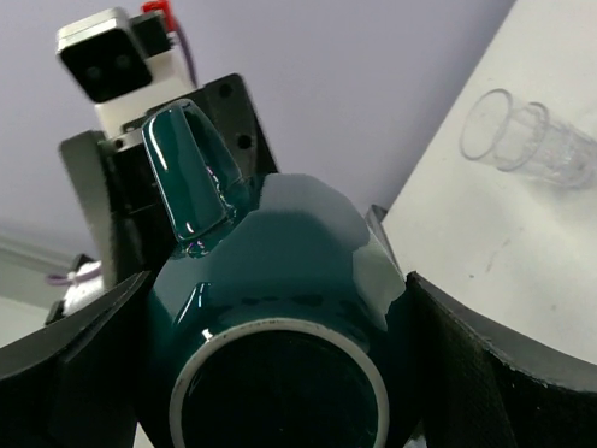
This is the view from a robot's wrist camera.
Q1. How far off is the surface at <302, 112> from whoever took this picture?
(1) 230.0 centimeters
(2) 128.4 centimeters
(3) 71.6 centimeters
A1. 3

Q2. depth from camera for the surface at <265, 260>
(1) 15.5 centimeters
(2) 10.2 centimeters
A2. 2

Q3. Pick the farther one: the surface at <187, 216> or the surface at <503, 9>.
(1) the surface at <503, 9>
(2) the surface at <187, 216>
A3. 1

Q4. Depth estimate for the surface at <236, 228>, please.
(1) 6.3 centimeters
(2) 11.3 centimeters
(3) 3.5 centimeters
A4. 2

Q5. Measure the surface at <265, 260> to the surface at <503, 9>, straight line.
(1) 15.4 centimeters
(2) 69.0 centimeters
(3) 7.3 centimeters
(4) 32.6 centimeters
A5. 2

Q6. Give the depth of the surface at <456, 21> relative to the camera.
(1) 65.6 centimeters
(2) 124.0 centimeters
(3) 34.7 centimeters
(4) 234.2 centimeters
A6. 1

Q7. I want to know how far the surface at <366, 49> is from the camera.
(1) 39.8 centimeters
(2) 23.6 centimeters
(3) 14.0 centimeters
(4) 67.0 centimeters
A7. 4

